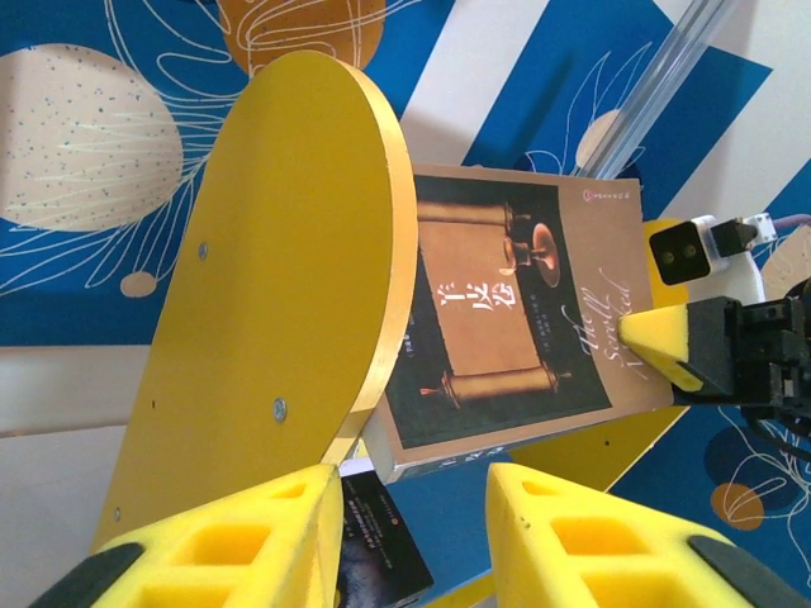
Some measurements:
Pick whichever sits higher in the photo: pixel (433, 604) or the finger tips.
The finger tips are higher in the photo.
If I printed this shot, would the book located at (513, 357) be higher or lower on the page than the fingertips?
In the shot, the book located at (513, 357) appears higher than the fingertips.
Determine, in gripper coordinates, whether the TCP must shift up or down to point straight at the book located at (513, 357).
You'd move down.
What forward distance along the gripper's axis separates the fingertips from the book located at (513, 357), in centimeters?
Approximately 14.5 cm.
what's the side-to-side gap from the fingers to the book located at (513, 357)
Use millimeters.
Just about 51 mm right.
